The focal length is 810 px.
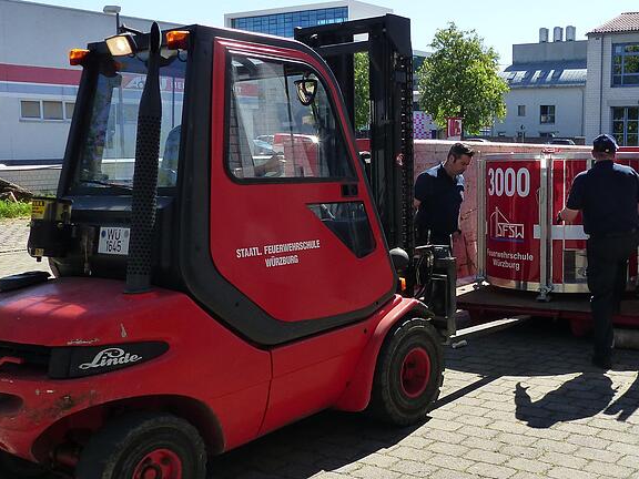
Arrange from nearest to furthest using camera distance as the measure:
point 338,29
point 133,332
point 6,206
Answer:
1. point 133,332
2. point 338,29
3. point 6,206

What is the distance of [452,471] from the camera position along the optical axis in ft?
14.9

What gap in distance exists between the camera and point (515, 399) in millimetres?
5903

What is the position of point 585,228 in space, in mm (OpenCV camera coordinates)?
(2211, -88, 6632)

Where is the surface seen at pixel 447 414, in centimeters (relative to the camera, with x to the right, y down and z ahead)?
(89, 122, 559)

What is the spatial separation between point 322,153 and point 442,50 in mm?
49365

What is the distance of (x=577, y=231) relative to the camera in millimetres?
7460

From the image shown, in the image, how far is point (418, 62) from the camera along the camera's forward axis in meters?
76.7

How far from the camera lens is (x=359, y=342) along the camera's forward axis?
192 inches

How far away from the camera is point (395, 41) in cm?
560

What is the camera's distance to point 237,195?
4.09 meters

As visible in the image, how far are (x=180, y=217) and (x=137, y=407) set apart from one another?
0.92 m

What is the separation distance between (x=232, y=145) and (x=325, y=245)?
0.84m

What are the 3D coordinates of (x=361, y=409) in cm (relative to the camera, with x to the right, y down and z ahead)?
(26, 105, 495)

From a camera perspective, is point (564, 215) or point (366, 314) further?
point (564, 215)

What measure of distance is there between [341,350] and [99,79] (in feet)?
6.86

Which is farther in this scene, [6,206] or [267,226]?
[6,206]

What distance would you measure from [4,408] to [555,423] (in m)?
3.46

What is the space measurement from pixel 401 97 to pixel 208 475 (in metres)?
2.92

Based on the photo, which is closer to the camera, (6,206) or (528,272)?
(528,272)

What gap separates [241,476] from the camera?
4.65m

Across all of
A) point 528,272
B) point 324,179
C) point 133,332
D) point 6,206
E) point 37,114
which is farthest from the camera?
point 37,114

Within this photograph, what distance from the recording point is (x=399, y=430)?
5.23m
